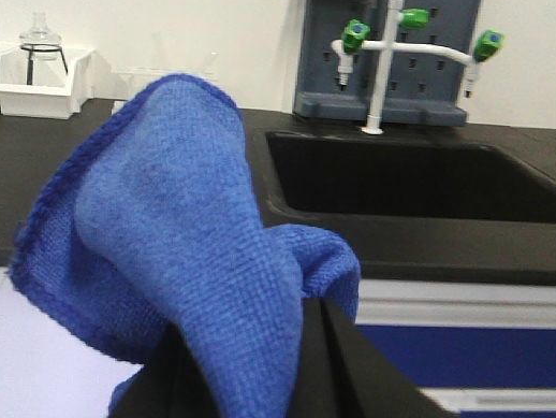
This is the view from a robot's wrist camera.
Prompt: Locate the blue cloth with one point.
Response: (180, 224)

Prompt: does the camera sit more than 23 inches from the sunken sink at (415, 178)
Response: Yes

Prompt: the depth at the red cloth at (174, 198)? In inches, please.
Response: Not visible

